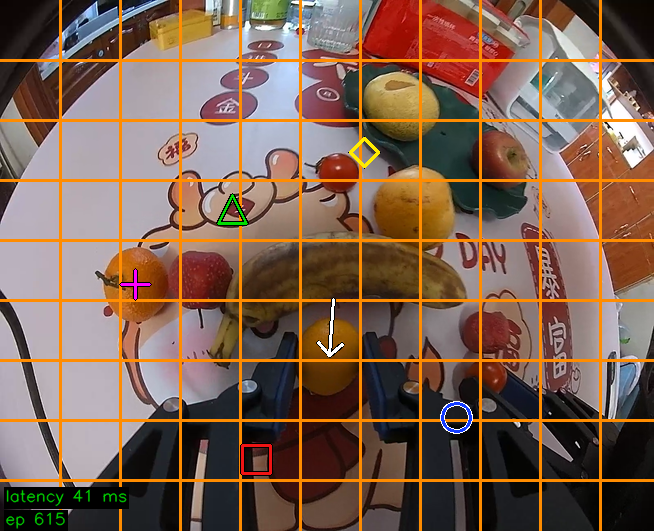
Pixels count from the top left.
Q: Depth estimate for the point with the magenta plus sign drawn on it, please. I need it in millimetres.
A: 96 millimetres
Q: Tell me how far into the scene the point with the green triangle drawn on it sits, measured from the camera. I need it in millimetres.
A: 154 millimetres
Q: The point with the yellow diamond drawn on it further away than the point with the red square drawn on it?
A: yes
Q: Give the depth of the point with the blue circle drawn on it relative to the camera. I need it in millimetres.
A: 64 millimetres
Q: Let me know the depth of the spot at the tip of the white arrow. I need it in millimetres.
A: 105 millimetres
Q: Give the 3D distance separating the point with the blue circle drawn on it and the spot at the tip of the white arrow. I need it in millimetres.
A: 59 millimetres
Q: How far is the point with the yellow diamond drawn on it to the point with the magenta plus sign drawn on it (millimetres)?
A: 196 millimetres
